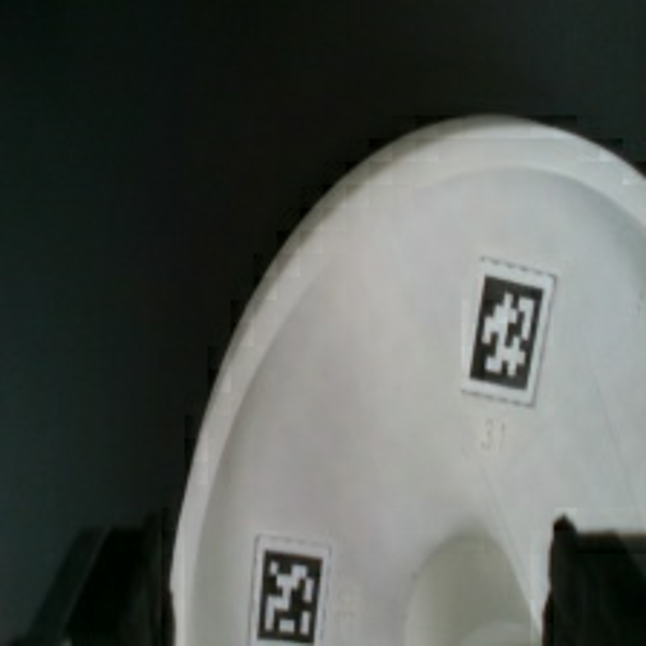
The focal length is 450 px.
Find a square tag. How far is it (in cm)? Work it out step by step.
Location: (509, 327)
Edges: (475, 326), (543, 338)
Span in the image = sqrt((543 - 475)**2 + (338 - 326)**2) = 69 px
Real span ~ 2.3 cm
Distance = focal length * real span / span in the image = 450 * 2.3 / 69 = 15.0 cm
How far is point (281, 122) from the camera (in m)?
0.135
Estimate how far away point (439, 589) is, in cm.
14.8
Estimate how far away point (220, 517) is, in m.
0.146
